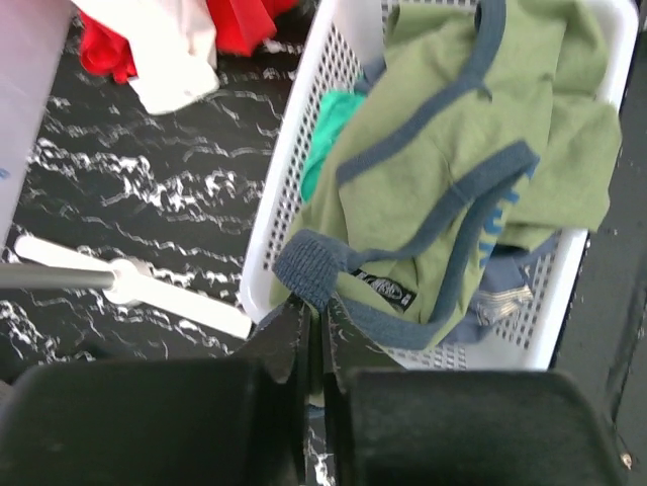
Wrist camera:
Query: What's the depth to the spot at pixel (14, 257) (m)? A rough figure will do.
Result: 0.58 m
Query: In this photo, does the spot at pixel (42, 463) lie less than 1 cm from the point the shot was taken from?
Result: nope
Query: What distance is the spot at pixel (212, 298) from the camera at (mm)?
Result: 490 mm
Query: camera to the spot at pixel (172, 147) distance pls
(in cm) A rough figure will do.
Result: 53 cm
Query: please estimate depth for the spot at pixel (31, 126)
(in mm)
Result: 584 mm
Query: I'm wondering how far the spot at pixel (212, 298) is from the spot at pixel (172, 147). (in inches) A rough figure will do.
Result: 8 in
